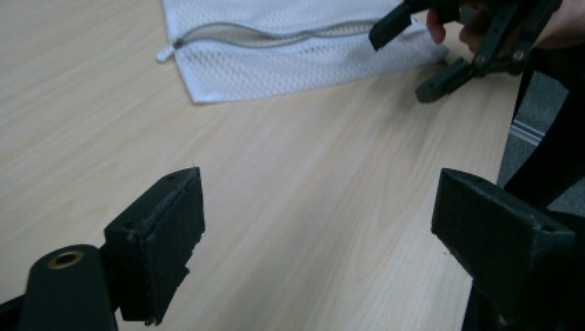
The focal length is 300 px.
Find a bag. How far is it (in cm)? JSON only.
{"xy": [276, 47], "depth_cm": 30.9}
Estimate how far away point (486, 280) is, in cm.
7.4
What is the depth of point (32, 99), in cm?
24.2
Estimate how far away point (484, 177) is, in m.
0.25
